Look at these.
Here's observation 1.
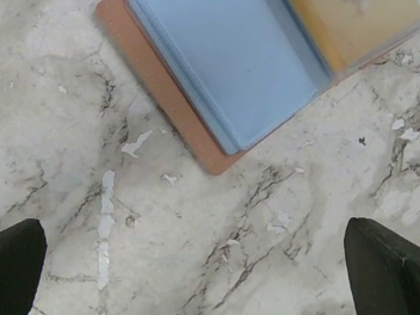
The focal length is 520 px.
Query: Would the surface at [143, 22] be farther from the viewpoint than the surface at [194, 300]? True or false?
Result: false
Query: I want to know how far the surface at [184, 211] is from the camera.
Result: about 10.9 inches
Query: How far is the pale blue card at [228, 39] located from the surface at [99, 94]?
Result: about 2.7 inches
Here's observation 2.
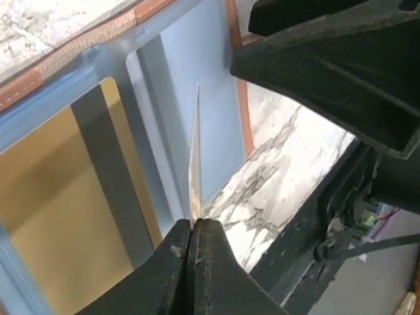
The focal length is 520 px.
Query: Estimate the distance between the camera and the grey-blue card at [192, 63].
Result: about 8.2 inches
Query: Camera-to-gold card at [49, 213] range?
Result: about 6.5 inches
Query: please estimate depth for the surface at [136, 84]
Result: about 7.2 inches
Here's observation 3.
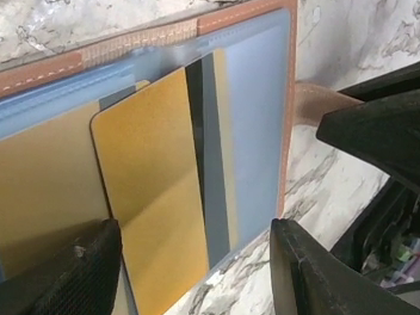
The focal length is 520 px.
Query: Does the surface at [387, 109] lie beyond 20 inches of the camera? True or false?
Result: false
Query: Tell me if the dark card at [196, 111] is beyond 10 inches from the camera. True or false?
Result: false
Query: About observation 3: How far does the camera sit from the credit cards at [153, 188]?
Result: about 6.4 inches
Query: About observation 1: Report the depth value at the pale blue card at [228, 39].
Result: about 10.0 inches
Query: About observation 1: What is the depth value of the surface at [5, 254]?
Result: about 4.8 inches
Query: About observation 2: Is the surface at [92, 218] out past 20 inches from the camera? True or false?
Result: false
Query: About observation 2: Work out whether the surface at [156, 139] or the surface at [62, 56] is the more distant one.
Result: the surface at [156, 139]
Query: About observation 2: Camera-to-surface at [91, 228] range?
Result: about 7.1 inches
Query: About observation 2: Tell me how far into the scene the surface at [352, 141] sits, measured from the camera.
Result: about 16.4 inches
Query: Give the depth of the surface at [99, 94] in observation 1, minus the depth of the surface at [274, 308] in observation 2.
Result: 6.8 inches
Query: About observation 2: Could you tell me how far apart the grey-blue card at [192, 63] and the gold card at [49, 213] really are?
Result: about 3.3 inches
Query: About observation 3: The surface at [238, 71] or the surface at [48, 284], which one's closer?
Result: the surface at [48, 284]
